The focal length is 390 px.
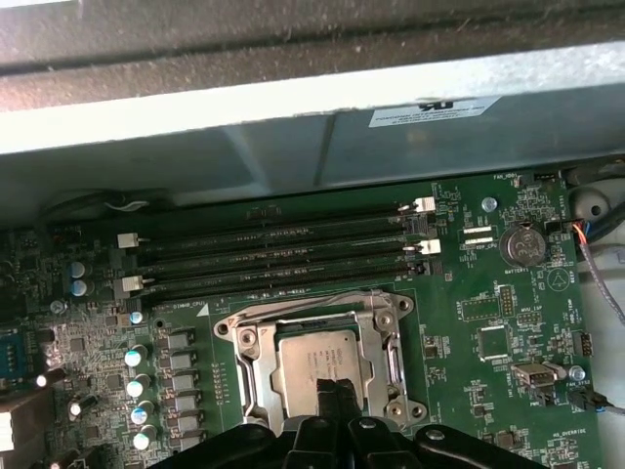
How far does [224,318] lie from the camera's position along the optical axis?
198 millimetres

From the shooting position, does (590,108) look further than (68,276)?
No

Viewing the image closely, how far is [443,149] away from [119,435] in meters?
0.206

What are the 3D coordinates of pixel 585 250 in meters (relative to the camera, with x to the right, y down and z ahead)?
(0.132, 0.006, 0.185)

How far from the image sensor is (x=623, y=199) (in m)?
0.224

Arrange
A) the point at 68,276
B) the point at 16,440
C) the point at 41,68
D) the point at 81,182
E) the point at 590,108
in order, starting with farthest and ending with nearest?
the point at 68,276, the point at 16,440, the point at 81,182, the point at 590,108, the point at 41,68

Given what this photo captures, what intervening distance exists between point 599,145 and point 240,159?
0.524 ft

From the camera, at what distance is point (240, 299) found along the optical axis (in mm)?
199

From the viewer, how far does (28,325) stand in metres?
0.195

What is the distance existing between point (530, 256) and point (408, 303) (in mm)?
67

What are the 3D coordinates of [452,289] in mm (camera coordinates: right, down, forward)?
(74, 27, 203)

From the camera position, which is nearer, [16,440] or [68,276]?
[16,440]

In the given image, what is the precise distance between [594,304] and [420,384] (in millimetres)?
114

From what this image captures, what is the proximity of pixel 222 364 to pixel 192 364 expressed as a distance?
1.5 cm

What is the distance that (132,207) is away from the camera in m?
0.182

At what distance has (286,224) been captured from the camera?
0.649ft

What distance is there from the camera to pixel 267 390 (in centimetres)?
19.1

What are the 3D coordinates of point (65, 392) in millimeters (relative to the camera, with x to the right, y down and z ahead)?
(-126, 78, 195)

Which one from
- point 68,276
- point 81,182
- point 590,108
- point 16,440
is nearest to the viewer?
point 590,108

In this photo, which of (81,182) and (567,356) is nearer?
(81,182)

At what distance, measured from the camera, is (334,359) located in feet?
0.628

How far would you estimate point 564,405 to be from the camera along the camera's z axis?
204 millimetres

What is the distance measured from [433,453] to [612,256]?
0.199 m
